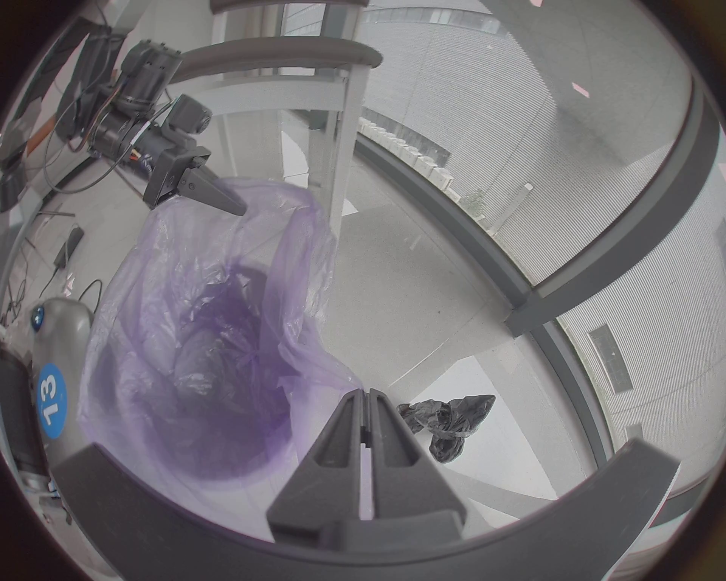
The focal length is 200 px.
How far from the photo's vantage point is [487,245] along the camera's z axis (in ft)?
1.933

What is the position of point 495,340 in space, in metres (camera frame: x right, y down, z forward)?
(0.374, 0.140, 0.475)

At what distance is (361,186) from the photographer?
72.2 centimetres

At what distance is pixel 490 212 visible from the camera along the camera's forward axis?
0.572m

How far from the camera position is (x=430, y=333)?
17.95 inches

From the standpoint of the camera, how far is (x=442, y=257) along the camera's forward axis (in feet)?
1.959

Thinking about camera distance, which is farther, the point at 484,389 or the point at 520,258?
the point at 520,258

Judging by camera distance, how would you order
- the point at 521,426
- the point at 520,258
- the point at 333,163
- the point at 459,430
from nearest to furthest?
the point at 459,430, the point at 333,163, the point at 521,426, the point at 520,258

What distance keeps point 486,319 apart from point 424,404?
0.347 m

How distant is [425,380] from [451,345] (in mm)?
116

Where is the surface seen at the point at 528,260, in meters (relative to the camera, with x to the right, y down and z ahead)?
(0.540, -0.100, 0.513)

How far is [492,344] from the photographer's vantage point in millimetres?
467

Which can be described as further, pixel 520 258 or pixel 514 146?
pixel 520 258

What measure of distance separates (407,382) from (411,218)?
1.781ft

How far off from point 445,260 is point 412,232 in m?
0.143

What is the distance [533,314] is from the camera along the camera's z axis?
0.412 m

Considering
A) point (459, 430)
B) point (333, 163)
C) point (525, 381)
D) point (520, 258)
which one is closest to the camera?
point (459, 430)

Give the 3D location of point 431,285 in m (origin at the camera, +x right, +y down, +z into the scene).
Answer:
(0.196, -0.016, 0.531)

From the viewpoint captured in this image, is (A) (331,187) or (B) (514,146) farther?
(B) (514,146)

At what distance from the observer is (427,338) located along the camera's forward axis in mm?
447

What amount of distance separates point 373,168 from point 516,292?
30.49 inches

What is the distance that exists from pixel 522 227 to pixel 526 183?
0.137 m

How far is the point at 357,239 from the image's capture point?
56.8cm
